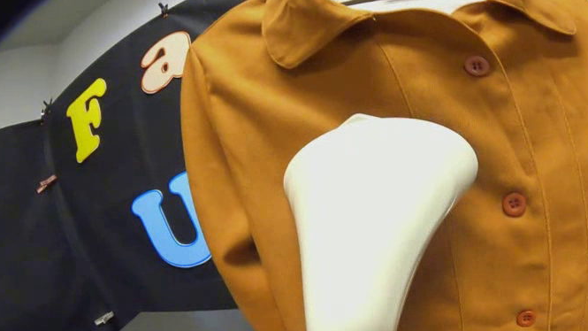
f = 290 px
> In terms of distance from the camera, does the surface at (175,92) exceed the surface at (467,82)? Answer yes or no.
yes
> Quick one: depth of the surface at (415,34), in cm? A rough figure will do.
~17 cm
> Any idea how far the surface at (131,318) is from the surface at (175,92), in cm? A rough figure will do.
~110 cm
